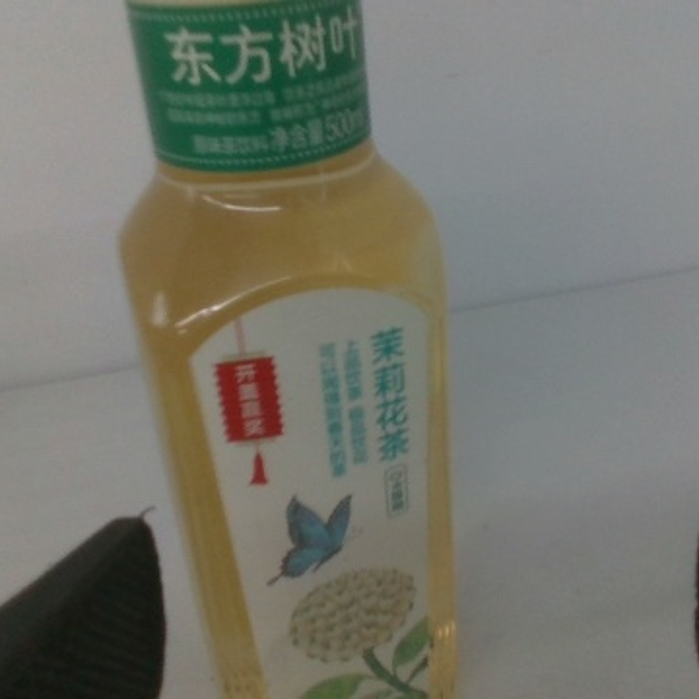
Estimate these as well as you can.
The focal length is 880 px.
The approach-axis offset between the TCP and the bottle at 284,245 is 5 centimetres.
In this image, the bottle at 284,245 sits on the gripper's left.
